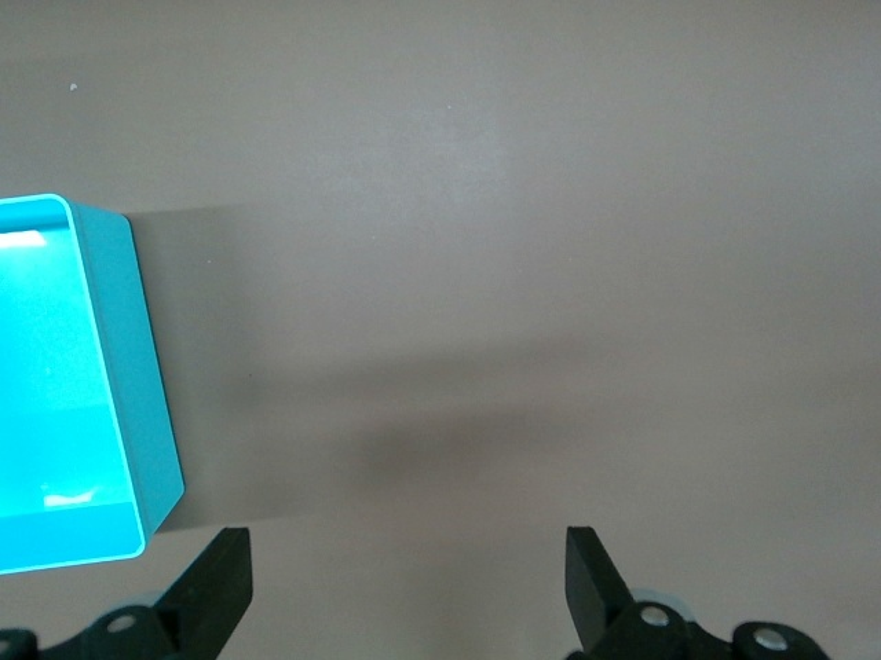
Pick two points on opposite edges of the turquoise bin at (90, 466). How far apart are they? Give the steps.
Physical span ~ 32.2 cm
Edges: (92, 208), (92, 561)
Span in the image = 561 - 208 = 353 px
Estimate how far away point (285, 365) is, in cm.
55.2
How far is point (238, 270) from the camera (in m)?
0.534
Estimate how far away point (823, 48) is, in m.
0.506
